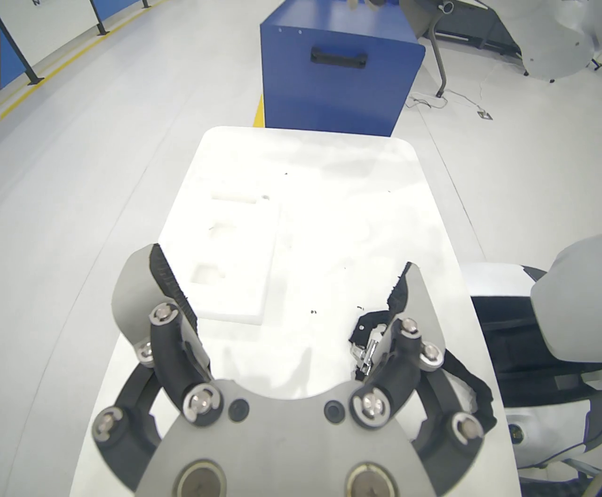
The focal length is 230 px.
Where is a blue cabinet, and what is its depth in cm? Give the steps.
Location: (339, 70)
Edge pixels: (262, 66), (419, 68)
Apparent size = √((419 − 262)² + (68 − 66)²) = 157 px
True size ≈ 40.5 cm
Distance = focal length × true size ÷ apparent size = 230 × 40.5 ÷ 157 = 59.3 cm
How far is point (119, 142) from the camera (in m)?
1.556
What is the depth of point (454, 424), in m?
0.060
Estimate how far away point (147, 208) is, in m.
1.271
